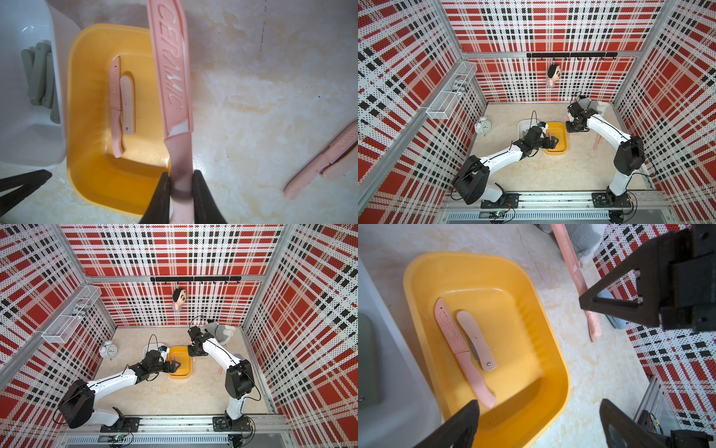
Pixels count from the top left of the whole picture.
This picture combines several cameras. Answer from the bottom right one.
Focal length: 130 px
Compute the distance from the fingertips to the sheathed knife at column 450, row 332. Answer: Close to 16.8cm.
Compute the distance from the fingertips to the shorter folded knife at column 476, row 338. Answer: Close to 15.2cm.
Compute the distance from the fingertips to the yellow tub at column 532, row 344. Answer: Close to 16.1cm.
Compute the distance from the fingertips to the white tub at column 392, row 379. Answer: Close to 17.5cm.
